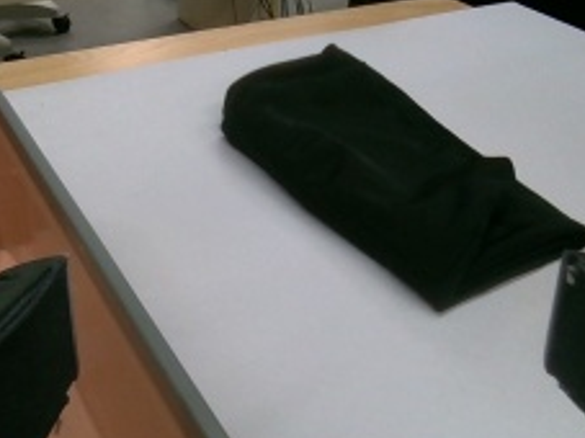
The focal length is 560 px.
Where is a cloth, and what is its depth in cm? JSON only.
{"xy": [398, 191], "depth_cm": 30.3}
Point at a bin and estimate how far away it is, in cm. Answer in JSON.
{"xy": [94, 274], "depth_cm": 15.9}
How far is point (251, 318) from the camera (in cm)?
26.1
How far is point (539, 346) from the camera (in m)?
0.261
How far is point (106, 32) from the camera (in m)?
2.022
